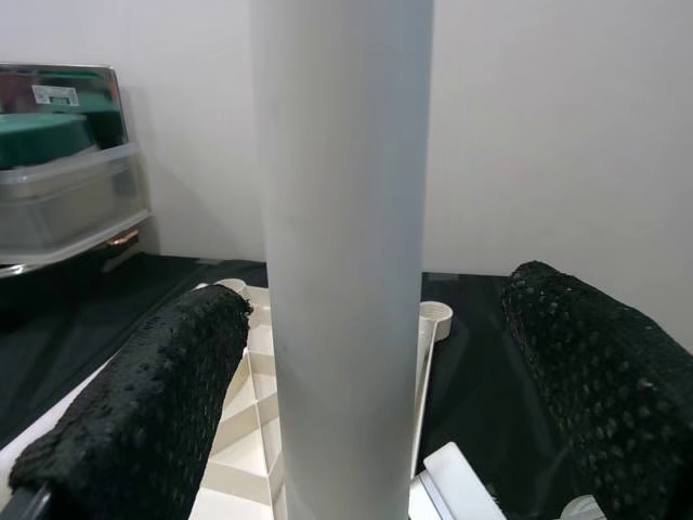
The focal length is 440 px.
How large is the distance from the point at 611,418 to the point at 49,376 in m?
0.611

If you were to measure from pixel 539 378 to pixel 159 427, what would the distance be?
69 mm

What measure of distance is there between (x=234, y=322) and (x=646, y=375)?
0.074 metres

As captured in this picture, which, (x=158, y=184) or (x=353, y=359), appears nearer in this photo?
(x=353, y=359)

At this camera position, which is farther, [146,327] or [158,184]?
[158,184]

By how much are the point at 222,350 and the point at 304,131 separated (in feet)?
0.148

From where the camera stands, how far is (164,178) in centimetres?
78.6

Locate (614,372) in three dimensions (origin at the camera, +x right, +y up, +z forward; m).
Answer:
(0.039, -0.017, 0.065)

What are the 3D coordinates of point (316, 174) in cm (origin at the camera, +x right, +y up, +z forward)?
(-0.6, 1.4, 7.6)

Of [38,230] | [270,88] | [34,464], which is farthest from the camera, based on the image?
[38,230]

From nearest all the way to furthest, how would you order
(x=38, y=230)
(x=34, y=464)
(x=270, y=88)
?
(x=34, y=464) → (x=270, y=88) → (x=38, y=230)

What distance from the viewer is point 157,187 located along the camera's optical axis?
79.6cm

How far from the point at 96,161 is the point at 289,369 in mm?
728

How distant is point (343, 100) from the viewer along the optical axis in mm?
72

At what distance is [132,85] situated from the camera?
2.387 feet

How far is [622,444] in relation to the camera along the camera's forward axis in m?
0.063

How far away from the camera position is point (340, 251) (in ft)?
0.262

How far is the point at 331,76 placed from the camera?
72 millimetres

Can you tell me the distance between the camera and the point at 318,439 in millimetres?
95

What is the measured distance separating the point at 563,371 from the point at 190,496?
67 mm

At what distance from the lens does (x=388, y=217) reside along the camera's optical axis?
8.2 cm

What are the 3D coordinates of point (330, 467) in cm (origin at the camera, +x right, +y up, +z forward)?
(-0.4, -4.6, 9.6)
